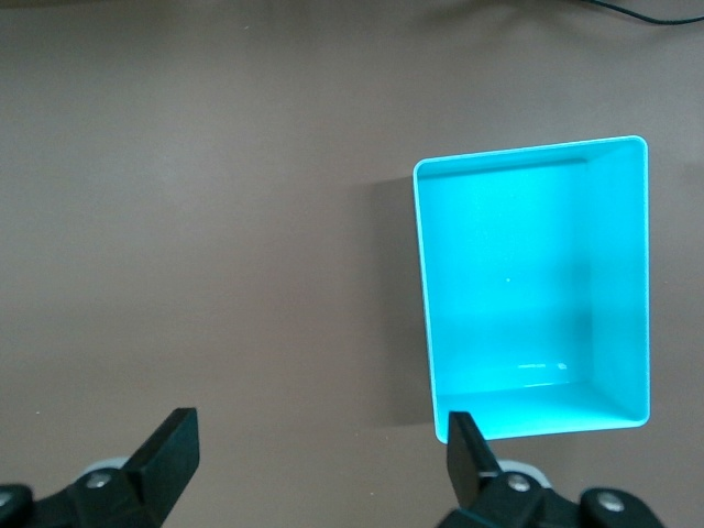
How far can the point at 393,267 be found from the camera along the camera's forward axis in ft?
1.84

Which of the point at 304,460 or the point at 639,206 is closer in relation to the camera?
the point at 639,206

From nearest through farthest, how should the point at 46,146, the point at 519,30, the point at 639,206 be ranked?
1. the point at 639,206
2. the point at 519,30
3. the point at 46,146

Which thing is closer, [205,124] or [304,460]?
[205,124]

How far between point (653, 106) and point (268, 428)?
2.151 feet

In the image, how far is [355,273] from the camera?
0.56 metres

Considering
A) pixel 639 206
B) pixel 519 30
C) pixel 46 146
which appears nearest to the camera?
pixel 639 206

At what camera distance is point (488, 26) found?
515 mm

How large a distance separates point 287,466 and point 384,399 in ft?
0.57

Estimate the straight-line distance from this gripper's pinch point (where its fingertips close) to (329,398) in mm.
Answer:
444

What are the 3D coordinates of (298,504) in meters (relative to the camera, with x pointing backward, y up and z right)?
(-0.615, -0.347, -0.081)

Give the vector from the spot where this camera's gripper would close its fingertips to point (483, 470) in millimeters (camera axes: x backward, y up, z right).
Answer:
(51, 5, 45)

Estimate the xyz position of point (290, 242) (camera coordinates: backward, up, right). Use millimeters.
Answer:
(-560, 31, -84)

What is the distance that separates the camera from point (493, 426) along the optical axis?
0.50 m

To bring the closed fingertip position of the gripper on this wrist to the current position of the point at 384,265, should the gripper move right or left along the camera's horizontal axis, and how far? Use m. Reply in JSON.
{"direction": "right", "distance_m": 0.050}

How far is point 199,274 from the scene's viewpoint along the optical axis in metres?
0.57

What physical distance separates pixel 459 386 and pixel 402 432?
0.340ft

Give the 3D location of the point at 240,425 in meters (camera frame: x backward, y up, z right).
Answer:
(-0.599, -0.225, -0.162)

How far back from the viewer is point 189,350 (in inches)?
23.06

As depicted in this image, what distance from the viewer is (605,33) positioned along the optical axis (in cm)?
51.2

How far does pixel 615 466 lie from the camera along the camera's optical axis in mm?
590

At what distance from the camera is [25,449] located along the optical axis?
24.20 inches

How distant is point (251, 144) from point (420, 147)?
0.22 meters

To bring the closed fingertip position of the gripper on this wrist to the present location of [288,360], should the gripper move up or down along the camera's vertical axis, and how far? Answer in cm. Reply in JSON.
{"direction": "down", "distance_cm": 7.0}

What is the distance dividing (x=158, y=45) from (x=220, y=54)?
79mm

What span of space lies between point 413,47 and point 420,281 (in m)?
0.29

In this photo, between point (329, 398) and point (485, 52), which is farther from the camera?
point (329, 398)
